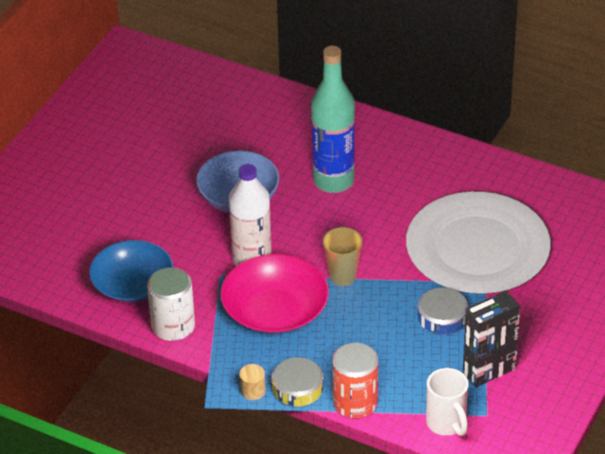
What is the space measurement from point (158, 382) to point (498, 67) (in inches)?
43.70

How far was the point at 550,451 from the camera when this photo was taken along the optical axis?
3.567m

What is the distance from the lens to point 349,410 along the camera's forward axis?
11.836ft

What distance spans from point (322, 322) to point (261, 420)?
949 mm

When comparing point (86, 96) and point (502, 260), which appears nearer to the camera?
point (502, 260)

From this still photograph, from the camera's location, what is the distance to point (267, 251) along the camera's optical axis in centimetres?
385.7

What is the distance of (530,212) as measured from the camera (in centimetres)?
394.3

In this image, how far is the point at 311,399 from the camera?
11.934 feet

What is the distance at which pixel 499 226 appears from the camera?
393.3 centimetres

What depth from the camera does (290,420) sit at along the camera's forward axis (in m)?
4.687

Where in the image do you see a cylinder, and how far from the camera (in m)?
[252,381], 3.628 m

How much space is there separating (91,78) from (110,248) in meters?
0.504

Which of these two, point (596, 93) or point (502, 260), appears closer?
point (502, 260)

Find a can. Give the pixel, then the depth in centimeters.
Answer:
[171, 304], 368.7 centimeters

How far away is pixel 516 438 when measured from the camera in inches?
141.27

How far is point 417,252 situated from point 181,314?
1.480 feet

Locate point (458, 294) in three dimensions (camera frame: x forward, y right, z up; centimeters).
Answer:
(377.2, 26.6, -11.5)

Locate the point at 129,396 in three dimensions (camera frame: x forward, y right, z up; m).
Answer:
(4.742, -0.372, -0.364)

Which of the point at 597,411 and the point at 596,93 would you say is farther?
the point at 596,93
